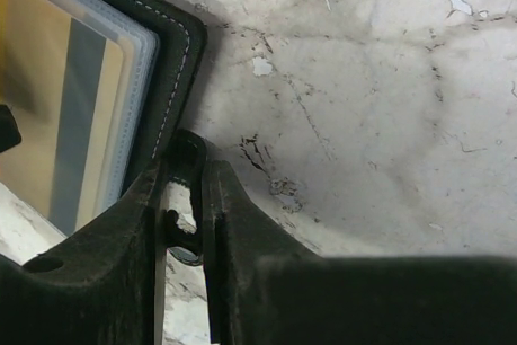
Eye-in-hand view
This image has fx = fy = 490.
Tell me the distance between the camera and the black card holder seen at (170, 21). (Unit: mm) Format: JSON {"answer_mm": 131}
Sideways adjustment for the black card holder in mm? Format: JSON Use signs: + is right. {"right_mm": -4}
